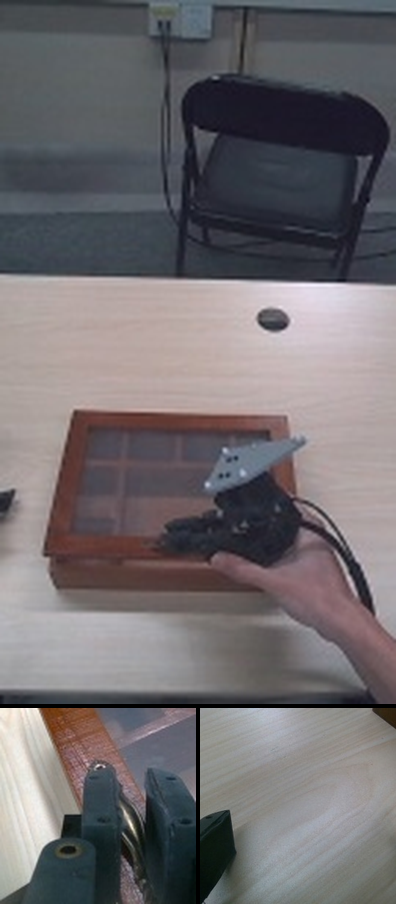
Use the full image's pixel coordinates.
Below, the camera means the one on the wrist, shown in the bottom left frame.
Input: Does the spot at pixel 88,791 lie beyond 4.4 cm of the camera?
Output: Yep
